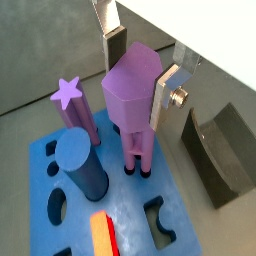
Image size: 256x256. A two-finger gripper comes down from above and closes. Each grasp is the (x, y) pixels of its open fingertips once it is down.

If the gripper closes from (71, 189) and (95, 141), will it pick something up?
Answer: Yes

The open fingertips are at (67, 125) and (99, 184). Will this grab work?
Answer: No

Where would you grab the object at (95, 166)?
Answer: [[60, 184], [100, 141]]

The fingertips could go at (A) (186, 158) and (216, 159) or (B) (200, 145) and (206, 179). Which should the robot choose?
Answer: A

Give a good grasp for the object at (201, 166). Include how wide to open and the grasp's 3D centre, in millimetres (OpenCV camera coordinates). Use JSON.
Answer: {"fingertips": [[190, 168], [214, 155]], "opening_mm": 49, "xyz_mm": [138, 43, 276]}

